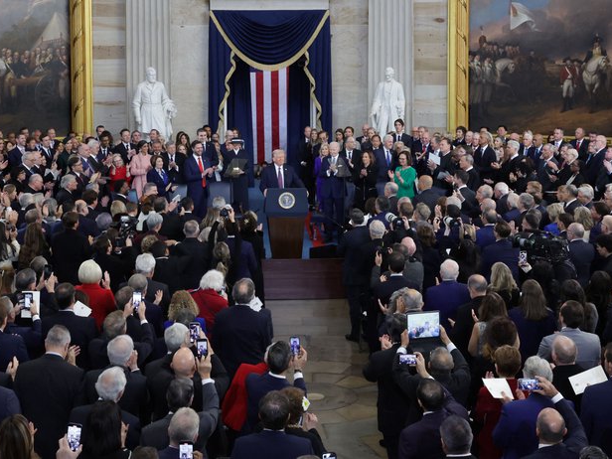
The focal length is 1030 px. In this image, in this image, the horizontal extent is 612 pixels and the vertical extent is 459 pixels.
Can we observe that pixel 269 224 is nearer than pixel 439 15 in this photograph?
Yes

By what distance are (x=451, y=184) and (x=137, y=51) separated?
906 cm

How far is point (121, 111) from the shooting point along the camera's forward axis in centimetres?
2338

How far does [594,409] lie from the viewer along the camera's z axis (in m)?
6.94

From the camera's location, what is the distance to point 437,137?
19.4 metres

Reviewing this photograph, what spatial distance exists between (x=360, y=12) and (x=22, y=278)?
52.0 ft

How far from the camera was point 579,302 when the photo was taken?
8.79 metres

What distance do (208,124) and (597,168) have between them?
9.36 m

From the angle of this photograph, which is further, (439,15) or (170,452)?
(439,15)

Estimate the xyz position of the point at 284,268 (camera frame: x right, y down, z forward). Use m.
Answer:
(-0.33, 0.60, 15.87)

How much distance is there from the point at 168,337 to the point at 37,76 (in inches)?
642

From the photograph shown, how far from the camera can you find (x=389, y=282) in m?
10.4

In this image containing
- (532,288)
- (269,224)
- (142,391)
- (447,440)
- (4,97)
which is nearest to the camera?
(447,440)

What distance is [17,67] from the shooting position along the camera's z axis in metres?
22.1

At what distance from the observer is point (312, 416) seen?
6.80 metres

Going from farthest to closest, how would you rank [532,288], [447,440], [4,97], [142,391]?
1. [4,97]
2. [532,288]
3. [142,391]
4. [447,440]

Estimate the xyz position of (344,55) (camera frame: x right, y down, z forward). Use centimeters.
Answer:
(88, -399, 2360)

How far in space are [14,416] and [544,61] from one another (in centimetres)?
1922

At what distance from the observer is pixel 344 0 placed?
23.5m

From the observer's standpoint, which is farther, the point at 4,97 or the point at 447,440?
the point at 4,97

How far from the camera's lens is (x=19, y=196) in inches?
556

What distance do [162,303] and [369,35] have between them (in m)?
14.6

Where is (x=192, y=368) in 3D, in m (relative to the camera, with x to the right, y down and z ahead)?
(-0.80, 0.98, 7.26)
